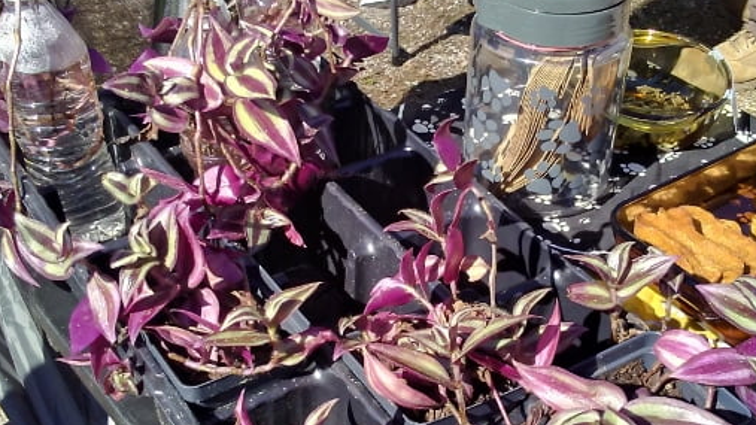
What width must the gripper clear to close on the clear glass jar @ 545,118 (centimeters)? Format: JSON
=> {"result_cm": 11.9}
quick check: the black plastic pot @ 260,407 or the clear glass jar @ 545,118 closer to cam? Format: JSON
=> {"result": "black plastic pot"}
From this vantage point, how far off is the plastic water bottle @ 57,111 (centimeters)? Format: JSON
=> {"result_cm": 93.9}
